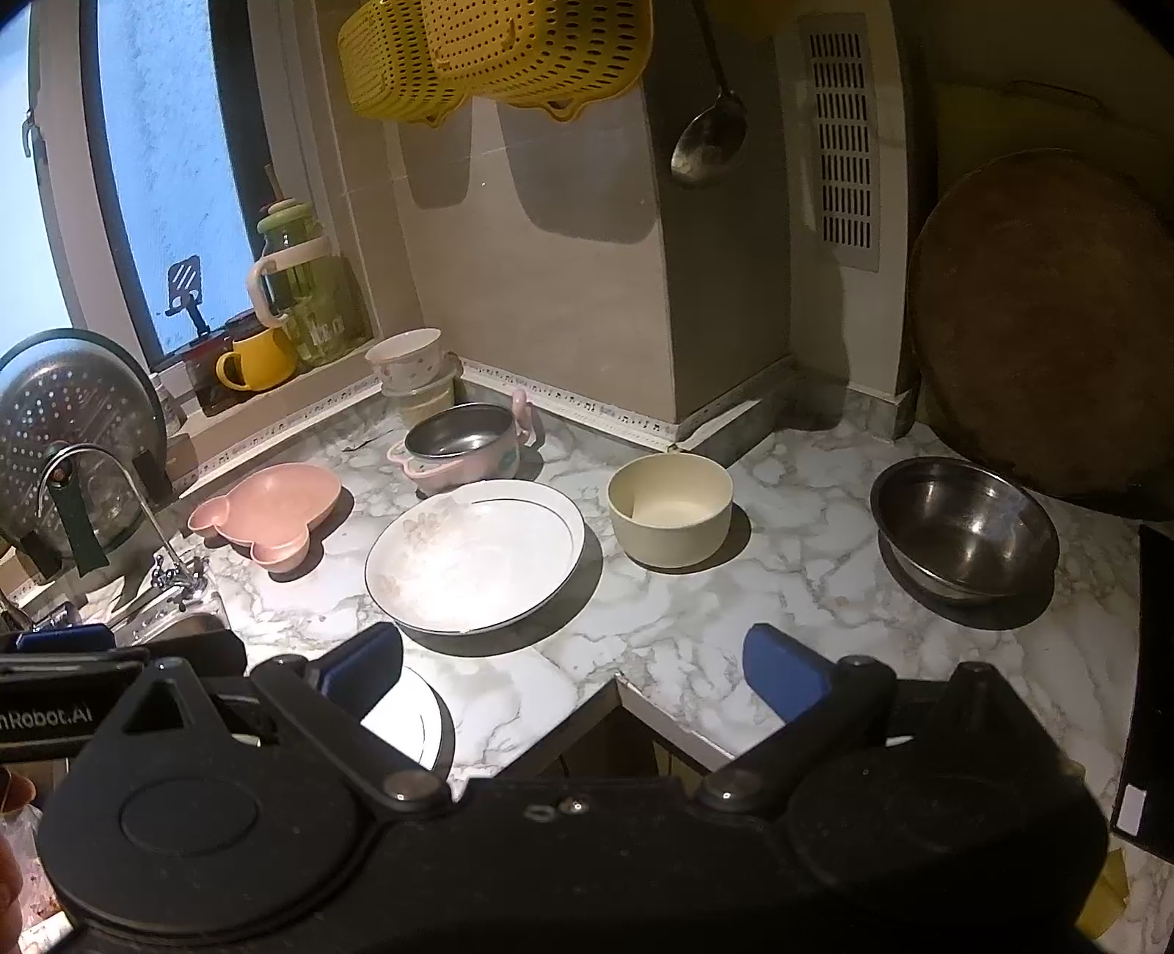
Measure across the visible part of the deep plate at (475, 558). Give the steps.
Real span ≈ 19.5 cm
Opposite edges: (373, 598), (581, 518)
Apparent span = √((581 - 373)² + (598 - 518)²) = 223 px
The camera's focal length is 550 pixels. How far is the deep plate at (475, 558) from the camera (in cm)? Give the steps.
Distance from the camera = focal length × real span / apparent span = 550 × 19.5 / 223 = 48.1 cm
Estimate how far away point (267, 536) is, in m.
0.594
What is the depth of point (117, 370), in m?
0.497
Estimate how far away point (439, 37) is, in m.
0.335
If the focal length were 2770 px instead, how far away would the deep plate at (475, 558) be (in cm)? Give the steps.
Distance from the camera = focal length × real span / apparent span = 2770 × 19.5 / 223 = 242.2 cm
